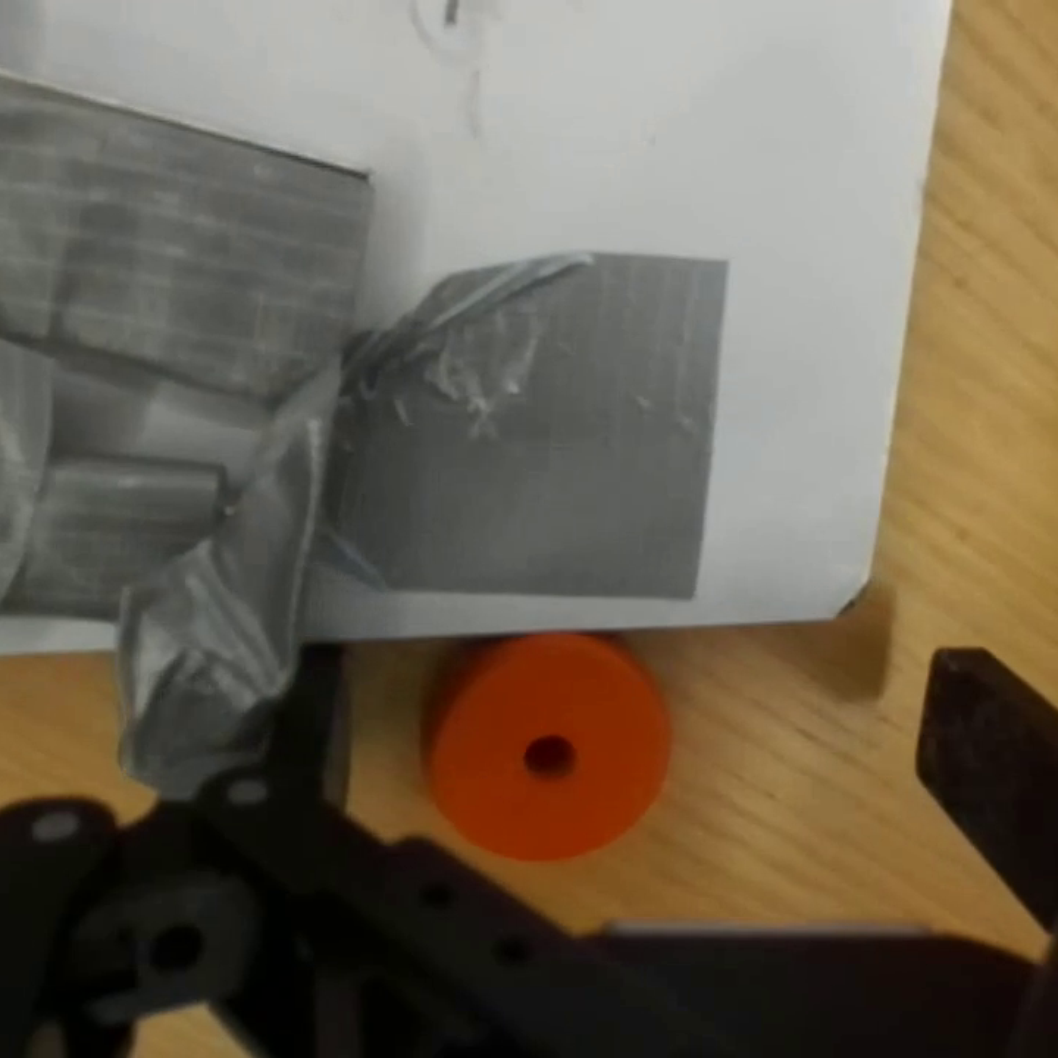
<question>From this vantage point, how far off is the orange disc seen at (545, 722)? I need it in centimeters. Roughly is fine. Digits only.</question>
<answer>15</answer>
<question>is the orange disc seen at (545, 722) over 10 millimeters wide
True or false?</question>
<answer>True</answer>
